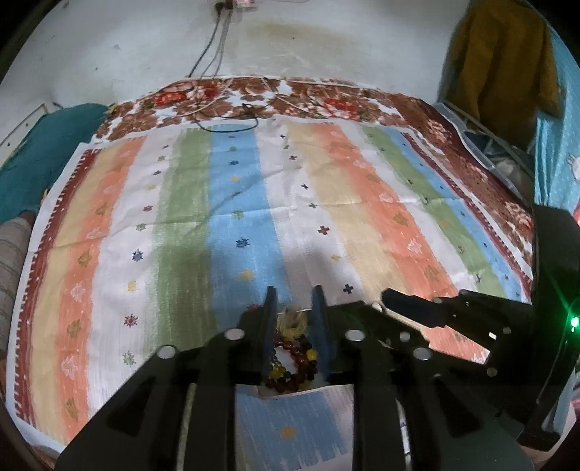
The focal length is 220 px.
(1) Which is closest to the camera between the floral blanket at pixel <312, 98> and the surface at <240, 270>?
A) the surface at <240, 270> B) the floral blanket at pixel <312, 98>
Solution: A
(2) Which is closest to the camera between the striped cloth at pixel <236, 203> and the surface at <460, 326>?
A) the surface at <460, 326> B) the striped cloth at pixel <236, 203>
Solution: A
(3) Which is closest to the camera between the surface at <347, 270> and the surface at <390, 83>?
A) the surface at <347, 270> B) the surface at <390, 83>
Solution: A
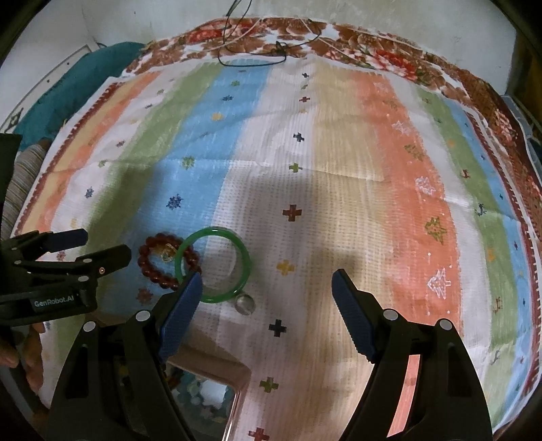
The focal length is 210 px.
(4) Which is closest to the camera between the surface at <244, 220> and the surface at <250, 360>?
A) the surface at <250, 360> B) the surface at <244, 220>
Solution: A
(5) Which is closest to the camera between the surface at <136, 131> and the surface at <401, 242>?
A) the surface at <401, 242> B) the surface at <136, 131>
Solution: A
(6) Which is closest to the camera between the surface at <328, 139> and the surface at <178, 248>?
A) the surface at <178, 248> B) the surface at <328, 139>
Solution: A
